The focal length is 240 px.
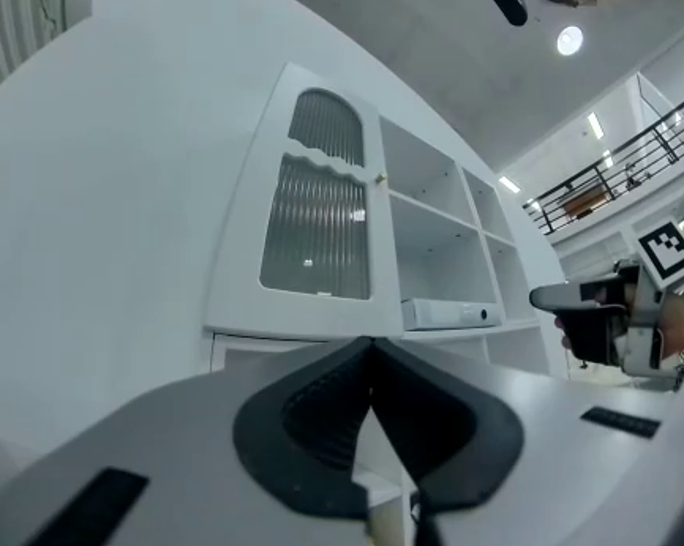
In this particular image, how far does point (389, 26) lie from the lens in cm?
283.9

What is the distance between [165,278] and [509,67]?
19.904 ft

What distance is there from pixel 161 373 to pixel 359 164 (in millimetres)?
611

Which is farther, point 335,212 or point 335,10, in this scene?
point 335,10

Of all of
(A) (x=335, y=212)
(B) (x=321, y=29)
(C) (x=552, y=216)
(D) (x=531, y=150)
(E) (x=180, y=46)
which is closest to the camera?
(A) (x=335, y=212)

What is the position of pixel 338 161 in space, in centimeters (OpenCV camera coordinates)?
(-0.9, -22.5, 45.0)

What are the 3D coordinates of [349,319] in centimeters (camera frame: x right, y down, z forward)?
(1.1, 7.1, 36.5)

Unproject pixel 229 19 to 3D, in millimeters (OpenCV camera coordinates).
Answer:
(-653, -1294, 782)

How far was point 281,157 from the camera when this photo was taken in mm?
393

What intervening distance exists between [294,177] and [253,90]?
0.682 meters

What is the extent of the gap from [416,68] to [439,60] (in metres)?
0.514

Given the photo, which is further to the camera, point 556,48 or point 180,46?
point 556,48

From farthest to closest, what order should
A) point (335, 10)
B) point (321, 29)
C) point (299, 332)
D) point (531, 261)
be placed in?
point (335, 10), point (531, 261), point (321, 29), point (299, 332)

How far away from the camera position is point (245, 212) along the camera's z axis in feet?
1.095

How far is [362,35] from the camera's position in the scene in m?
3.074

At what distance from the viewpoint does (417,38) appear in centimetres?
297.5

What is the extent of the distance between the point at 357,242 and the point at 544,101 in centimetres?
635.0

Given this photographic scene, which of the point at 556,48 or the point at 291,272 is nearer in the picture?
the point at 291,272

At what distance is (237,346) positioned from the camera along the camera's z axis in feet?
0.988

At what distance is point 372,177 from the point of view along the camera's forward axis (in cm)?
48.6

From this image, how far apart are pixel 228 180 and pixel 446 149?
144.1 centimetres

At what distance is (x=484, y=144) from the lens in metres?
4.898

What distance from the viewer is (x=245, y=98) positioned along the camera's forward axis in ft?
2.331
